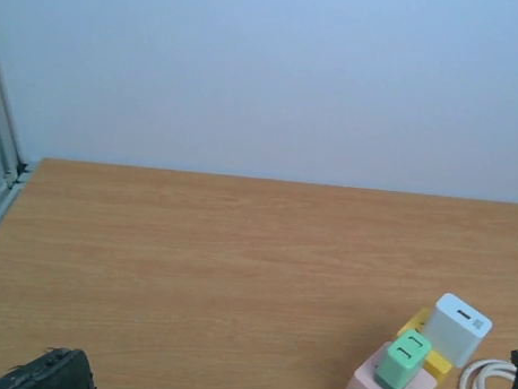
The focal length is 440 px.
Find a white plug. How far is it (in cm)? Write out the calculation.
Location: (457, 328)
Endpoints: (438, 352), (470, 307)
Size in the image = √((470 - 438)² + (352 - 307)²) = 55 px
Actual size ≈ 5.4 cm
Distance = focal length · actual size / size in the image = 440 · 5.4 / 55 = 43.2 cm
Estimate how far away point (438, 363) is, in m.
0.421
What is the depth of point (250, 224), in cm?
66.4
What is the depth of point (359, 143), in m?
0.735
